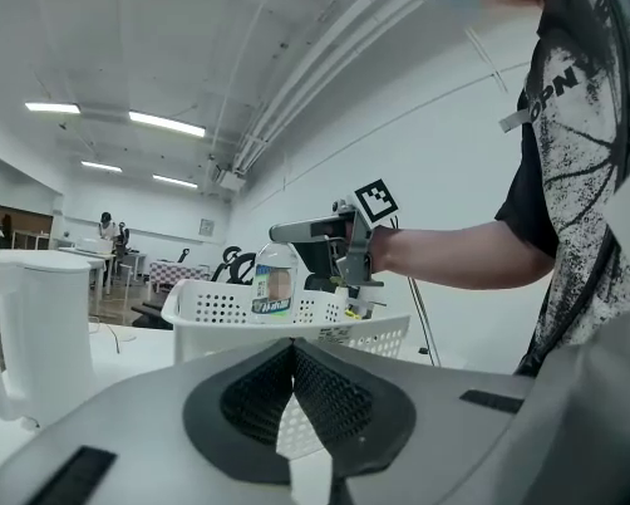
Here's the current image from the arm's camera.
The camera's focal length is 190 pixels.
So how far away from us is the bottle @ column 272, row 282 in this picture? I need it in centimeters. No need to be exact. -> 25
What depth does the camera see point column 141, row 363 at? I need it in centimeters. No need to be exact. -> 29
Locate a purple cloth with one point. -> not in view
